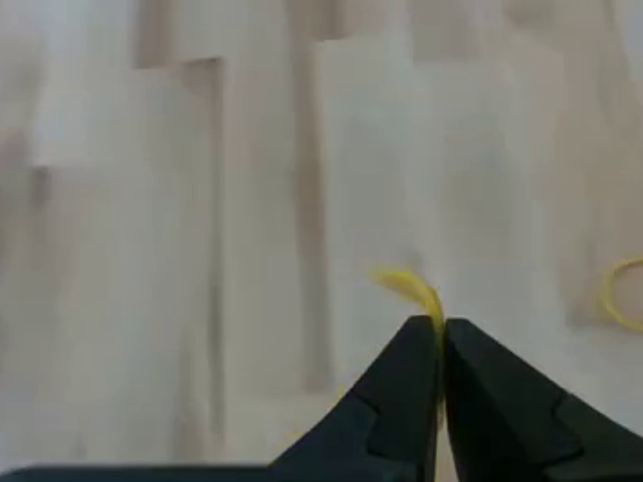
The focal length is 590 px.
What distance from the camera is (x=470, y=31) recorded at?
0.830 feet

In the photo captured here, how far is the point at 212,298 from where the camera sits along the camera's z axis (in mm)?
239

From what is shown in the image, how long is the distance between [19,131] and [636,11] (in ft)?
0.926

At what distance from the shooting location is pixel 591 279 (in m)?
0.209

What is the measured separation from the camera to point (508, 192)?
0.227m

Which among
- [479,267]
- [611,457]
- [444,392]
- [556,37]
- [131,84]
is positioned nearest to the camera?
[611,457]

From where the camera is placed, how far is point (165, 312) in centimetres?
24.1

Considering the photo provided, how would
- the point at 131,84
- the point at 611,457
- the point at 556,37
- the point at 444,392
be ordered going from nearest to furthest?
the point at 611,457
the point at 444,392
the point at 556,37
the point at 131,84

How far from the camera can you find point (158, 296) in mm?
244

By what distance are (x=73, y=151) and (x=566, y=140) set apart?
0.214 metres

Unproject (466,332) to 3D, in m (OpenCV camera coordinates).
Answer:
(0.025, 0.015, 0.097)

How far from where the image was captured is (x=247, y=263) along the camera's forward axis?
0.241 m

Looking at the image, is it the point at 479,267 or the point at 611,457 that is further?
the point at 479,267

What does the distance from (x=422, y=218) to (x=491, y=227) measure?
27 millimetres

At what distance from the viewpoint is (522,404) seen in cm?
7.0

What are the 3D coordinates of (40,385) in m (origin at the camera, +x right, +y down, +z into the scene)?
(-0.109, 0.057, 0.243)

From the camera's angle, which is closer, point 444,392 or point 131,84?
point 444,392

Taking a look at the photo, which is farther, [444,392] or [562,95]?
[562,95]

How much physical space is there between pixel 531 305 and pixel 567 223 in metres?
0.036

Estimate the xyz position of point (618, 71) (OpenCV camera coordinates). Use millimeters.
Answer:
(124, -71, 232)

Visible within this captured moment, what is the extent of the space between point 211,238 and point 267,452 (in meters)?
0.088

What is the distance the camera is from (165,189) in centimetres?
25.9

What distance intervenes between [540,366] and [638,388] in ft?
0.112
